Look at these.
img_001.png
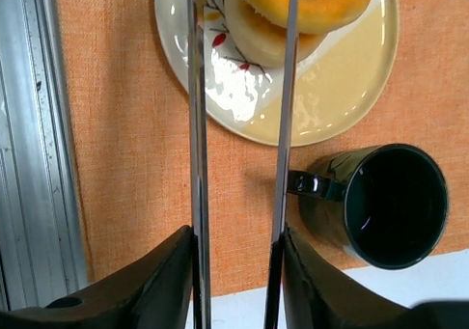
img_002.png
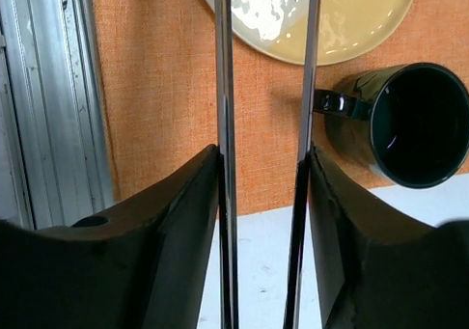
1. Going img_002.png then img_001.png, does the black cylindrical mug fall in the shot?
yes
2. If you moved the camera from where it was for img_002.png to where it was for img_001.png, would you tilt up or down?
up
